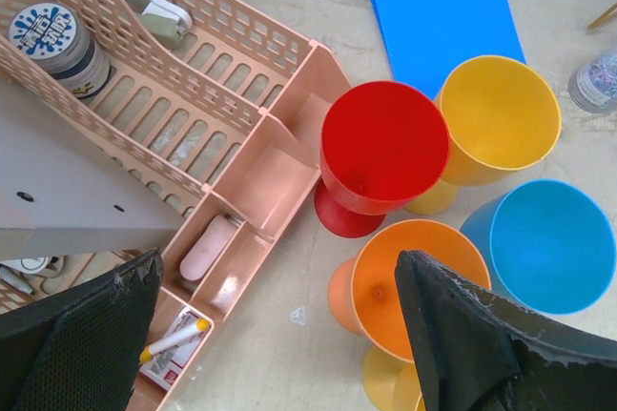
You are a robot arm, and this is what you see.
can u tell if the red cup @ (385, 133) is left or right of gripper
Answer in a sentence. Compared with the jaws, the red cup @ (385, 133) is off to the right.
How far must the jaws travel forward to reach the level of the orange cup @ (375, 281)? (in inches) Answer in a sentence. Counting only the direction the gripper points, the orange cup @ (375, 281) is ahead of the jaw tips by 3.6 in.
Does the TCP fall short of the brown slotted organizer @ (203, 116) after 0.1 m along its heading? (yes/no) Yes
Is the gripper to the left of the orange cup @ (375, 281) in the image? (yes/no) Yes
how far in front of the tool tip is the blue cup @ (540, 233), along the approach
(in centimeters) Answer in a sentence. For the fingertips to be even with the blue cup @ (540, 233), the arm must advance 9.9 cm.
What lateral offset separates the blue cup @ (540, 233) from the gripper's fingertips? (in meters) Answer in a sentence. Centering the tool tip on the blue cup @ (540, 233) calls for a sideways translation of 0.180 m to the right.
